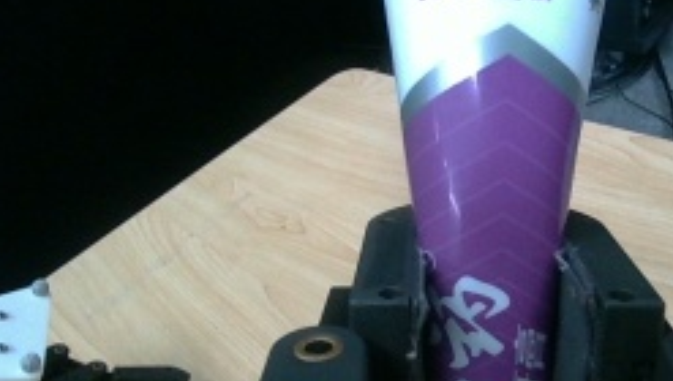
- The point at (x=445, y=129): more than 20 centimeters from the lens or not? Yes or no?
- no
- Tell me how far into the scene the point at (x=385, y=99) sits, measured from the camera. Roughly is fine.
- about 55 centimeters
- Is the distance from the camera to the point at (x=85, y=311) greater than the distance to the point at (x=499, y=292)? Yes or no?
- yes
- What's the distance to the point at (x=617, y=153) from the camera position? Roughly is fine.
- about 39 centimeters
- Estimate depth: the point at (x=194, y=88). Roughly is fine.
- about 105 centimeters
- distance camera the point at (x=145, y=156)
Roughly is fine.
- about 102 centimeters
